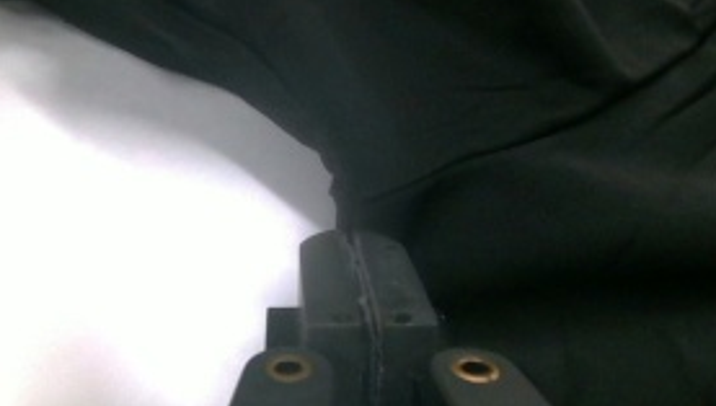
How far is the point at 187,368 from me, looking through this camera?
0.115 metres
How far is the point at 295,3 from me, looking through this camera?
0.113 metres
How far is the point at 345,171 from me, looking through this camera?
0.106 metres
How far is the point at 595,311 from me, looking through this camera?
0.101 metres
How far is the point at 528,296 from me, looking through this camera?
0.103 metres
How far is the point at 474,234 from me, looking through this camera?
0.103 metres
